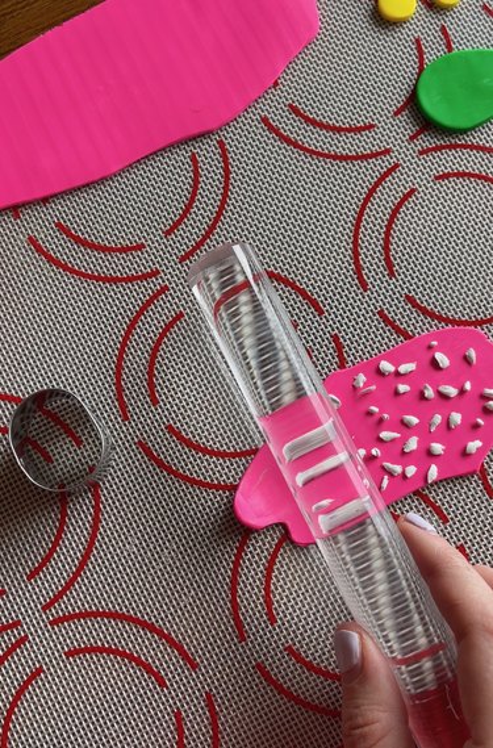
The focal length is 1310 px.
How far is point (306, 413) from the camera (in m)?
0.409
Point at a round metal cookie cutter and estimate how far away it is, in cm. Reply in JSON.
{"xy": [58, 441], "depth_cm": 43.8}
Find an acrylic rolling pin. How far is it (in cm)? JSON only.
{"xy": [312, 488], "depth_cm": 40.9}
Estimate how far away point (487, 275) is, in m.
0.447
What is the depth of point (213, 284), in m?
0.421
